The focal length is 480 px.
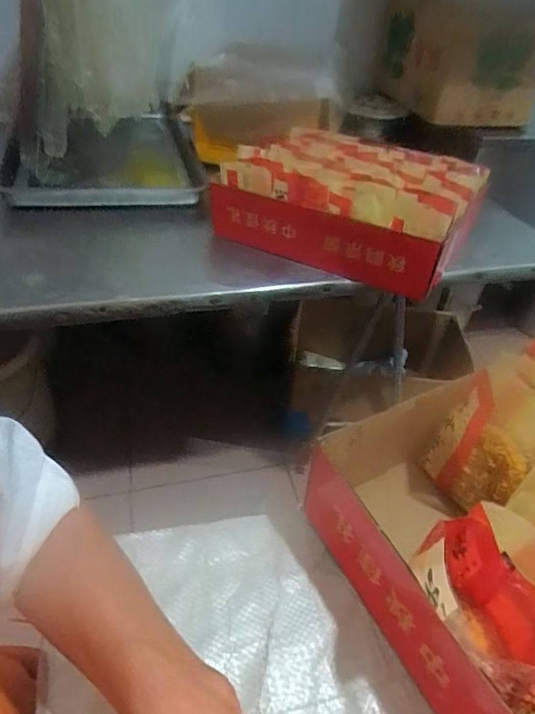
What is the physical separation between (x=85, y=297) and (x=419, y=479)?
19.75 inches

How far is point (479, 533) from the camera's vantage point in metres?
0.299

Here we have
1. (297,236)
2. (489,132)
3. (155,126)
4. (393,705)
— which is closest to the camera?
(393,705)

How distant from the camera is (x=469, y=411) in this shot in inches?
16.48

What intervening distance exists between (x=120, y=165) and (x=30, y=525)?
119.3 cm

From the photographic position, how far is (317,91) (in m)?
0.927

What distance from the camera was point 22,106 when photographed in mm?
917

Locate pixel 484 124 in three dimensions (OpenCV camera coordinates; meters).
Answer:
(0.541, -0.578, 1.170)

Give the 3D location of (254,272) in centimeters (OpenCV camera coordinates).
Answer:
(-2.2, -13.9, 78.2)

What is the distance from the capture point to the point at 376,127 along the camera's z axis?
1367 mm

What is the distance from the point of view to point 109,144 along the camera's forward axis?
1.266 meters

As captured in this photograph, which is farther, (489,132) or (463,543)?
(489,132)

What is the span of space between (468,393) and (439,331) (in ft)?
3.001

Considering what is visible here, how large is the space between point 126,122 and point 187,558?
1.212 m

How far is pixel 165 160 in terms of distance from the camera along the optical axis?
4.108 feet

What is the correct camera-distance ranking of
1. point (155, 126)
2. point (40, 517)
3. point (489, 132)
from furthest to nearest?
1. point (155, 126)
2. point (489, 132)
3. point (40, 517)

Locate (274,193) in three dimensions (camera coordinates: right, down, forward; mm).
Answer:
(12, -271, 780)

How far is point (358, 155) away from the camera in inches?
35.25

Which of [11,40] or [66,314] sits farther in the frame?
[11,40]

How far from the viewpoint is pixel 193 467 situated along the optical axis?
1.272 m

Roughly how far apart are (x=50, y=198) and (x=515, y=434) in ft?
2.858

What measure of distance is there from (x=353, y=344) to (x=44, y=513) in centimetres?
117.0
